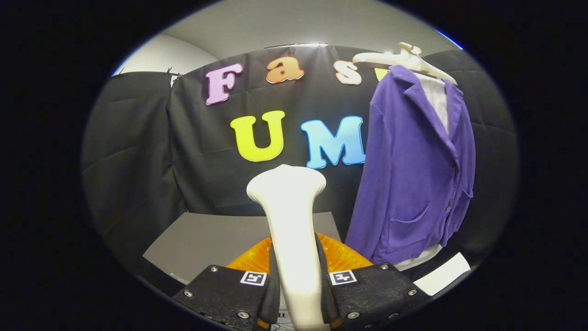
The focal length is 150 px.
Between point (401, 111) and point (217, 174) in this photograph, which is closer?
point (401, 111)

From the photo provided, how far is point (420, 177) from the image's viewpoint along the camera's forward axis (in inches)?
9.38

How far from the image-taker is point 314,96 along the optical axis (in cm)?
71.2

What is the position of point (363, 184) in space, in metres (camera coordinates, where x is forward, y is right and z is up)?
(0.306, 0.141, -0.032)

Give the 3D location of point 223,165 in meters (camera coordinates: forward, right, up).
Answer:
(0.758, -0.411, 0.037)

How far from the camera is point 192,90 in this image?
59.7 centimetres

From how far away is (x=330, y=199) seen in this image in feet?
2.62

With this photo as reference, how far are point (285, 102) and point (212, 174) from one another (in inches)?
24.10

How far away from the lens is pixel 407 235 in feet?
0.88

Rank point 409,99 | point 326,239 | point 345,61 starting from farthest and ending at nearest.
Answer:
point 345,61
point 409,99
point 326,239

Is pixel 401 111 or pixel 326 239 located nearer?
pixel 326 239

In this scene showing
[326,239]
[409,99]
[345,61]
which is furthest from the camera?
[345,61]

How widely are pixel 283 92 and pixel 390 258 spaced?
954 millimetres

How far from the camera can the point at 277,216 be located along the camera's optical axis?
0.421 feet

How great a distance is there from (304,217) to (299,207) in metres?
0.01

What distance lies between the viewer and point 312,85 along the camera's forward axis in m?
0.69

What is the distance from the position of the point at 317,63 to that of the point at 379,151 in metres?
0.78

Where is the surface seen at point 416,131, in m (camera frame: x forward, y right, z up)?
(0.219, 0.234, 0.091)

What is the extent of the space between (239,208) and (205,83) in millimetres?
899

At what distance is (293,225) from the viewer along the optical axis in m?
0.12

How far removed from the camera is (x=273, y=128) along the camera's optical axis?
30.51 inches

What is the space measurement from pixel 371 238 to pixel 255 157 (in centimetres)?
71.1

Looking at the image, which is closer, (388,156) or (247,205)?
(388,156)
